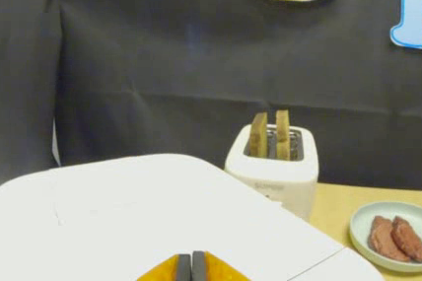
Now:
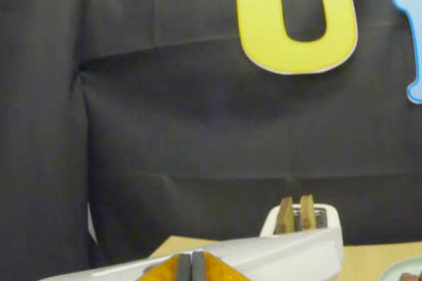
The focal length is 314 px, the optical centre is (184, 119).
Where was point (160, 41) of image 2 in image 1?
out of view
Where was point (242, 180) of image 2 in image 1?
[214, 101]
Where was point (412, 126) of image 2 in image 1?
[392, 68]
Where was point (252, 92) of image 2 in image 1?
[233, 13]
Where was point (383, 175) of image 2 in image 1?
[357, 112]
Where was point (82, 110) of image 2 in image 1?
[57, 29]
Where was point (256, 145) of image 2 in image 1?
[232, 68]
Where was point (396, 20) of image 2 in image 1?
out of view
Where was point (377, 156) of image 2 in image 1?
[353, 91]
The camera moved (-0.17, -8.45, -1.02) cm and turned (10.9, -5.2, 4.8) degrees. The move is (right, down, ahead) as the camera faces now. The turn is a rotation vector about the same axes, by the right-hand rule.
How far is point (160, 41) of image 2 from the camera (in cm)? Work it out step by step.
In image 1: out of view, so can't triangulate
Depth ≈ 87.0 cm
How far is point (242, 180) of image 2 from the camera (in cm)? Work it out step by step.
In image 1: (214, 101)
Lens distortion: too large to triangulate
Depth ≈ 78.2 cm
